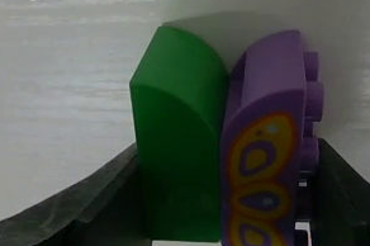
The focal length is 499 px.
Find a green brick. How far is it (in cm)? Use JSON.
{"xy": [177, 152], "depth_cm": 11.6}
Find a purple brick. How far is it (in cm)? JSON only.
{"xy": [267, 164], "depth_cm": 11.5}
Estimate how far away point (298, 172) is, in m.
0.116
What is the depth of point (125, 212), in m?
0.105
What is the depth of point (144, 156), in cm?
11.6
